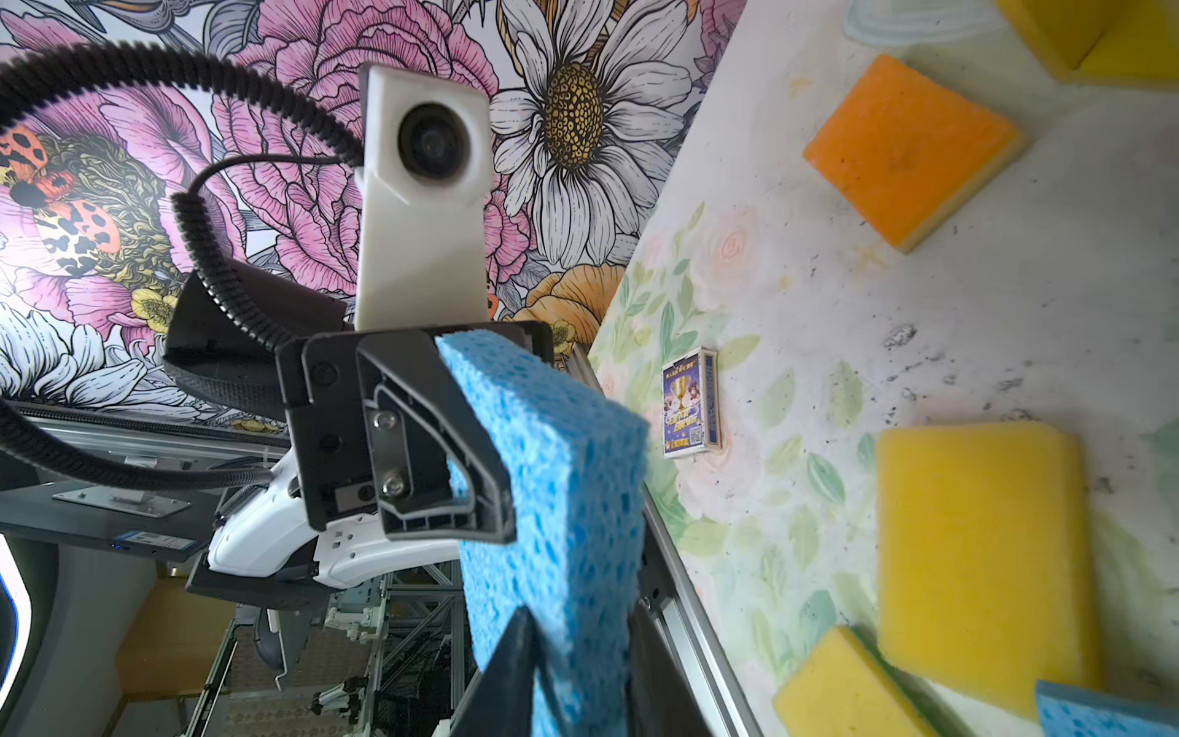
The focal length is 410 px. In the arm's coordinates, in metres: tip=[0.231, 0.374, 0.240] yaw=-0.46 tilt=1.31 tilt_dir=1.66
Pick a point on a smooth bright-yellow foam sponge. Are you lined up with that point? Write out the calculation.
Smooth bright-yellow foam sponge: pixel (988, 615)
Going straight down, the gripper lands at: (989, 624)
Error right in the image ≈ 0.000 m
Error up in the image ≈ 0.004 m
Image right, in the arm's axes = (cos(yaw), sin(yaw)) = (cos(-0.46), sin(-0.46)) = (0.896, -0.444)
Image up, in the arm's axes = (-sin(yaw), cos(yaw)) = (0.444, 0.896)
Move = error right · image right + error up · image up = 0.000 · (0.896, -0.444) + 0.004 · (0.444, 0.896) = (0.002, 0.004) m
Goal = tip + move = (0.231, 0.374) + (0.002, 0.004) = (0.233, 0.378) m
Distance to move = √(0.002² + 0.004²) = 0.004 m
Lined up (within 0.02 m)? 0.004 < 0.02, so yes
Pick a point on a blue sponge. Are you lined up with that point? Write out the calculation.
Blue sponge: pixel (571, 443)
Going straight down, the gripper lands at: (989, 624)
Error right in the image ≈ 0.045 m (measured parallel to the ground, though from here the point appears left of the landing spot)
Error up in the image ≈ 0.022 m
Image right, in the arm's axes = (cos(yaw), sin(yaw)) = (cos(-0.46), sin(-0.46)) = (0.896, -0.444)
Image up, in the arm's axes = (-sin(yaw), cos(yaw)) = (0.444, 0.896)
Move = error right · image right + error up · image up = 0.045 · (0.896, -0.444) + 0.022 · (0.444, 0.896) = (0.050, 0.000) m
Goal = tip + move = (0.231, 0.374) + (0.050, 0.000) = (0.281, 0.374) m
Distance to move = √(0.050² + 0.000²) = 0.050 m
Lined up (within 0.02 m)? 0.050 ≥ 0.02, so no
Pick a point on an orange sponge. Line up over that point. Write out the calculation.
Orange sponge: pixel (910, 147)
Going straight down, the gripper lands at: (989, 624)
Error right in the image ≈ 0.055 m (measured parallel to the ground, though from here the point appears left of the landing spot)
Error up in the image ≈ 0.237 m
Image right, in the arm's axes = (cos(yaw), sin(yaw)) = (cos(-0.46), sin(-0.46)) = (0.896, -0.444)
Image up, in the arm's axes = (-sin(yaw), cos(yaw)) = (0.444, 0.896)
Move = error right · image right + error up · image up = 0.055 · (0.896, -0.444) + 0.237 · (0.444, 0.896) = (0.155, 0.188) m
Goal = tip + move = (0.231, 0.374) + (0.155, 0.188) = (0.386, 0.562) m
Distance to move = √(0.155² + 0.188²) = 0.244 m
Lined up to begin with (within 0.02 m)? 0.244 ≥ 0.02, so no
